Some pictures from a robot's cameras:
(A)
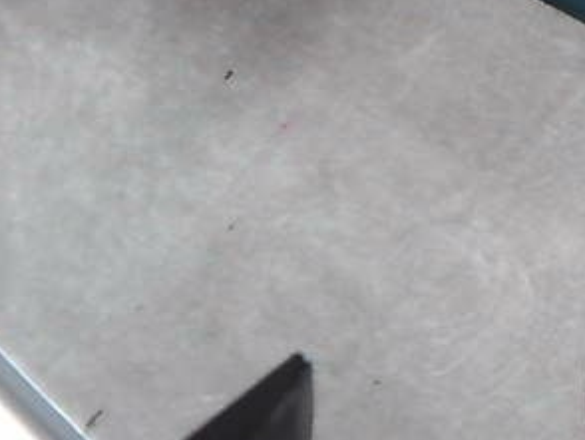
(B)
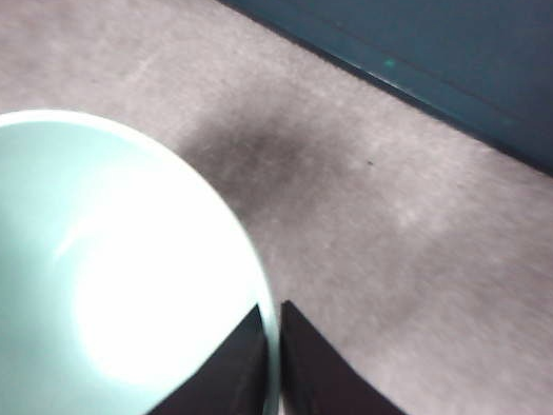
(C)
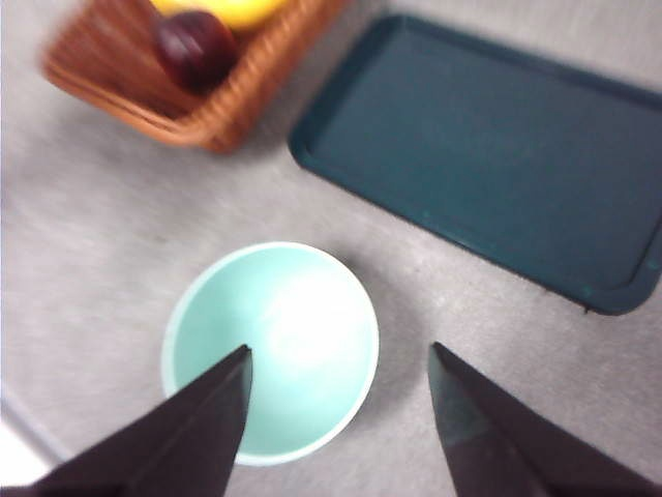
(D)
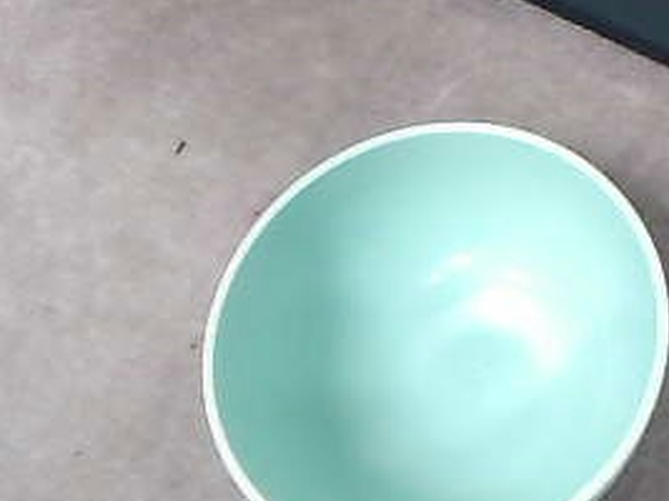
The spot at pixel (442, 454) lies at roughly 12.4 inches from the camera.
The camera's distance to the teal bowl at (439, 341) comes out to 13.0 inches.
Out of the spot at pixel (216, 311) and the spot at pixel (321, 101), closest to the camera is the spot at pixel (216, 311).
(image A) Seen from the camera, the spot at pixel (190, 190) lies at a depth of 16.0 inches.
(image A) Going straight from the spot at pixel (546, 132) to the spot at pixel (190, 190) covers 6.2 inches.
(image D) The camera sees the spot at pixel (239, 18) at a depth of 16.6 inches.
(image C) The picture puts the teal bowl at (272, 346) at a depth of 12.1 inches.
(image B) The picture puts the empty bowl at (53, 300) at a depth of 6.5 inches.
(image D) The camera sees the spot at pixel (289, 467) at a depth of 11.5 inches.
